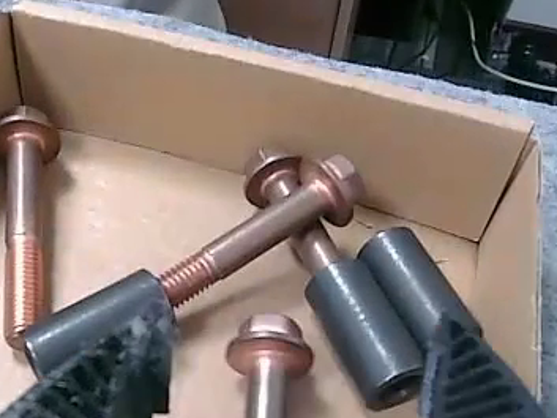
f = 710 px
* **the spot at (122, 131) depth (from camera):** 22.8 cm
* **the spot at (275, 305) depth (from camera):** 19.2 cm
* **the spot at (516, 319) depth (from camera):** 16.5 cm
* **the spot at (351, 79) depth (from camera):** 20.4 cm
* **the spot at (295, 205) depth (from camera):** 19.6 cm
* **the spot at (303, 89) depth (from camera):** 20.4 cm
